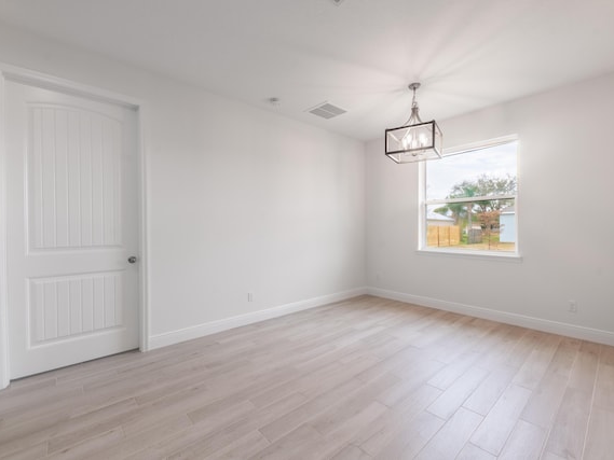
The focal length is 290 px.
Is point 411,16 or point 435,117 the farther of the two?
point 435,117

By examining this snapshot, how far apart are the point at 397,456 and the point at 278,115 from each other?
383 cm

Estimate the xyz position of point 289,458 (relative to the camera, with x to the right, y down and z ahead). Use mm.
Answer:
(-89, 1225, 1574)

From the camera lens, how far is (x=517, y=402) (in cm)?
202

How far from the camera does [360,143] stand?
5275mm

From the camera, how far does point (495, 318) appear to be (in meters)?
3.72

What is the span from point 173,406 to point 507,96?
15.0ft

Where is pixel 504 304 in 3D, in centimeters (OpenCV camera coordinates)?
(252, 95, 366)

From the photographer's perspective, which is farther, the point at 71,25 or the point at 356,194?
the point at 356,194

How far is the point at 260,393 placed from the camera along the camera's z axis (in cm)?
220

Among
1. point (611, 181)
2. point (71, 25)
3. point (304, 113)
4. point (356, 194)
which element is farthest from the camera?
point (356, 194)

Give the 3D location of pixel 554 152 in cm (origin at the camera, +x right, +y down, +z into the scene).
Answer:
(282, -89, 325)

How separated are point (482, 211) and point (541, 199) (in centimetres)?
68

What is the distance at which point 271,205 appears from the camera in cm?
400

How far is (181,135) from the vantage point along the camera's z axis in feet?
10.5

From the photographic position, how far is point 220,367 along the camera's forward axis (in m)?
2.61

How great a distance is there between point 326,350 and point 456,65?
3.05 meters

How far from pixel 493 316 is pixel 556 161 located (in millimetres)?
2013

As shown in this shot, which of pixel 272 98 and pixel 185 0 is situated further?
pixel 272 98

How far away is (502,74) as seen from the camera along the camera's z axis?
2934 millimetres

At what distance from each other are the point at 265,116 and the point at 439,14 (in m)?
2.35

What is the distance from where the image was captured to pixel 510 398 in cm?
208

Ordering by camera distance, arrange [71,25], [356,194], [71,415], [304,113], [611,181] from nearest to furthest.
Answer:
[71,415]
[71,25]
[611,181]
[304,113]
[356,194]
